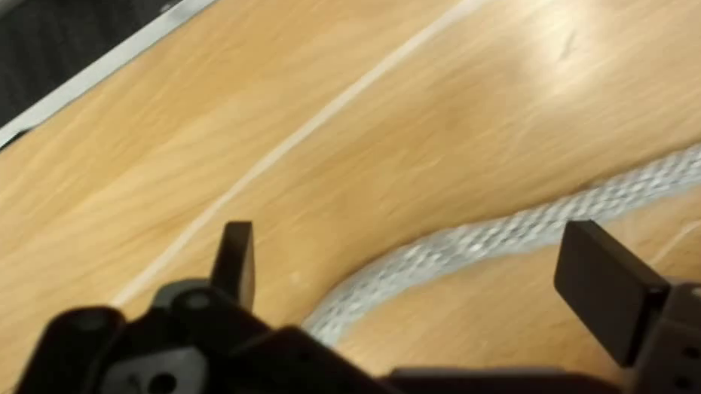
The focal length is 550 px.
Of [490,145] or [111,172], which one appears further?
[490,145]

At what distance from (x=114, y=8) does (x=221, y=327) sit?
103.3cm

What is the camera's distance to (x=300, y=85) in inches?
8.82

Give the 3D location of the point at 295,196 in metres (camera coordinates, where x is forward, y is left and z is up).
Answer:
(0.230, 0.023, 0.000)

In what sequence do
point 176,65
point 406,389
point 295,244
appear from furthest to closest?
point 295,244
point 176,65
point 406,389

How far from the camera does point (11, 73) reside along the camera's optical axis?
3.172 ft

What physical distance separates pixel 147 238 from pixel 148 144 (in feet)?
0.125

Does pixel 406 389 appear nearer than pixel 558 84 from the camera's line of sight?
Yes

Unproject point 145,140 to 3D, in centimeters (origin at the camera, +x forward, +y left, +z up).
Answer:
(21.4, 8.0, 2.2)

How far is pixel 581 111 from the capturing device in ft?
0.844

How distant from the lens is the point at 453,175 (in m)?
0.247

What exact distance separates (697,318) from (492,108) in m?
0.148

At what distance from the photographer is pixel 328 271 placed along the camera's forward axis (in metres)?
0.240

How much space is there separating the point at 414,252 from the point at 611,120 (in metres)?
0.109

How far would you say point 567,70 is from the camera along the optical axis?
9.88 inches

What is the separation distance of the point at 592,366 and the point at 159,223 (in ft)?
0.740

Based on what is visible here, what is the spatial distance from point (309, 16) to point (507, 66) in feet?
0.287

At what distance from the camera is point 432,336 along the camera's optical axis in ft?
0.851

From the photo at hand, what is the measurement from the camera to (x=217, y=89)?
0.217 meters

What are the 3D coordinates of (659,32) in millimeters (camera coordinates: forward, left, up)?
(259, -136, 73)

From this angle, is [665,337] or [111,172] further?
[111,172]

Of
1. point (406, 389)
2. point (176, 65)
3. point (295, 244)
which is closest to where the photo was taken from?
point (406, 389)

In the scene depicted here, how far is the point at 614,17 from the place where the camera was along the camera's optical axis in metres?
0.252
